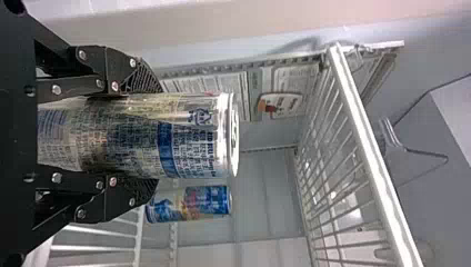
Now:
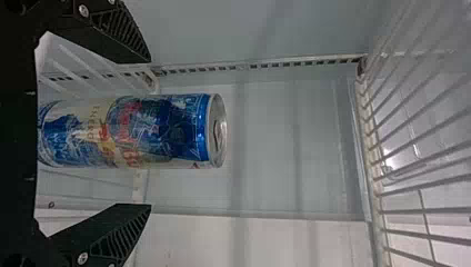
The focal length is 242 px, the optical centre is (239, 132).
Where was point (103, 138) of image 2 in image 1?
[183, 208]
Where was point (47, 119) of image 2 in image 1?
[155, 202]
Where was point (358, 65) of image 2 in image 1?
[294, 150]
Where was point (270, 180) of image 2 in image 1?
[252, 219]
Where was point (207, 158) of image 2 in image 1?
[228, 213]
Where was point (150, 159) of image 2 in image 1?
[203, 215]
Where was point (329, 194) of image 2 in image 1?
[286, 223]
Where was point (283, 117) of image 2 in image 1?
[256, 179]
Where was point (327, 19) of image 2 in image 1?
[274, 133]
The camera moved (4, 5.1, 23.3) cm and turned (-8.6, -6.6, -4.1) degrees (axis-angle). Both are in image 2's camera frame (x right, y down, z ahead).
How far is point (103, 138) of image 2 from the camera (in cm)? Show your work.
Same point in image 1: (183, 208)
Lens distortion: small
With the camera's turn undone = (183, 208) rotated by (8.6, 6.6, 4.1) degrees = (209, 166)
Disparity in x = 209 − 103 = 106 px
Pixels from centre = 209 − 239 = -30 px
Depth = (focal length × move right − pixels from centre × move ahead) ÷ disparity = (242 × 4 − (-30) × 23.3) ÷ 106 = (968 − (-699)) ÷ 106 = 1667 ÷ 106 = 15.7 cm
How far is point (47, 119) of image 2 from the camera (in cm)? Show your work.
Same point in image 1: (155, 202)
Lens distortion: small
With the camera's turn undone = (155, 202) rotated by (8.6, 6.6, 4.1) degrees = (184, 158)
Disparity in x = 184 − 47 = 137 px
Pixels from centre = 184 − 239 = -55 px
Depth = (focal length × move right − pixels from centre × move ahead) ÷ disparity = (242 × 4 − (-55) × 23.3) ÷ 137 = (968 − (-1281.5)) ÷ 137 = 2249.5 ÷ 137 = 16.4 cm
